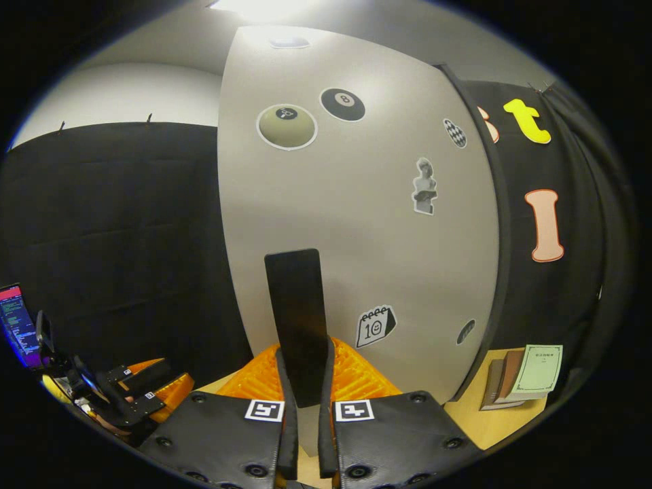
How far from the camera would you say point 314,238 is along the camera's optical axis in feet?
0.506

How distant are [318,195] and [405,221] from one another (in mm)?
85

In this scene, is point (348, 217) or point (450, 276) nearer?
point (348, 217)

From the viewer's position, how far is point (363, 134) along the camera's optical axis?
17.0 centimetres

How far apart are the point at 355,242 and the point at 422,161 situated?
0.410 ft

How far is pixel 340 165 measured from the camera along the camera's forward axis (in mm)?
164

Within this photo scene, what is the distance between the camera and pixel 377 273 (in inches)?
6.96

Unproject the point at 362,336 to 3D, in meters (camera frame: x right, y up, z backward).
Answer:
(0.034, -0.094, -0.176)

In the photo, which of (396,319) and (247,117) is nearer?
(247,117)

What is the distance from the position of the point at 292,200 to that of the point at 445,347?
0.272m

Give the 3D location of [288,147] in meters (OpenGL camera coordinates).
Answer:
(-0.027, 0.084, -0.145)

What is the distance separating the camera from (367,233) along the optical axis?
0.172 metres

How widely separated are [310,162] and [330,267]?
0.092m

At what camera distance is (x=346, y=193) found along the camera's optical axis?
165 mm

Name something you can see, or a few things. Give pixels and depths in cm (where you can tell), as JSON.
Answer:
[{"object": "cabinet door", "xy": [363, 224], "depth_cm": 17.0}, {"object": "door handle", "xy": [297, 305]}]

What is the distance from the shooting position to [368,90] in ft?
0.562

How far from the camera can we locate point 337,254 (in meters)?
0.162

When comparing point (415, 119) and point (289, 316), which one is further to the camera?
point (415, 119)
